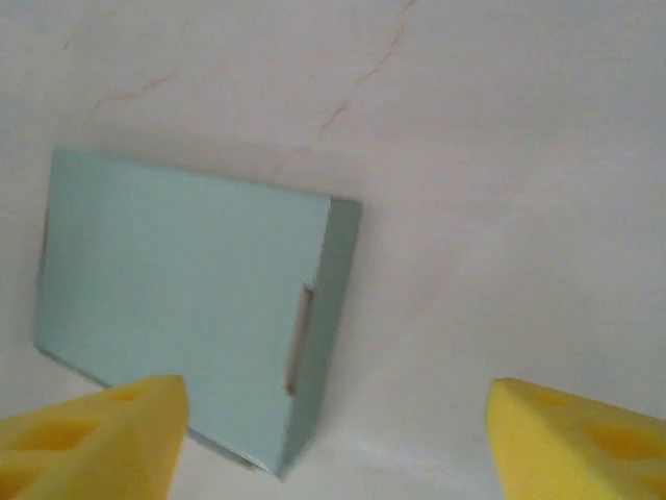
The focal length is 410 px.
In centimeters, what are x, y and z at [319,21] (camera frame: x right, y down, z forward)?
(-0.6, -11.9, 21.2)

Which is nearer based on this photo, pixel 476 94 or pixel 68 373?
pixel 476 94

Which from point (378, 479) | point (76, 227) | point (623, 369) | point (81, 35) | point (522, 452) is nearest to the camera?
point (522, 452)

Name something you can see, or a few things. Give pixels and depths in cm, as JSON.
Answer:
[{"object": "box", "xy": [177, 302], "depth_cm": 21.8}]

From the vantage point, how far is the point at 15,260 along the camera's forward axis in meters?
0.34

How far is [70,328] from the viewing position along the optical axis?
0.847 feet

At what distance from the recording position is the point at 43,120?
0.32 metres

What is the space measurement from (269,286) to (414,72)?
0.12m

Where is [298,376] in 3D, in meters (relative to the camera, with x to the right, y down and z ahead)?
(-0.015, 0.059, 0.190)

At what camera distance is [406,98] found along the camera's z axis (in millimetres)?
192

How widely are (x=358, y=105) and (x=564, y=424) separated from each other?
6.69 inches

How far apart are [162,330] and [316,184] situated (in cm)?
11.5

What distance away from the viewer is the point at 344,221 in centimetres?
19.3

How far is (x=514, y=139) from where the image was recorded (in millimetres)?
173

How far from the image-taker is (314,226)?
18.3 cm

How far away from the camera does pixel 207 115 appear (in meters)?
0.24

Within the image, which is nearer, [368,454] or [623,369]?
[623,369]

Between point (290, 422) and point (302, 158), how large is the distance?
132 millimetres
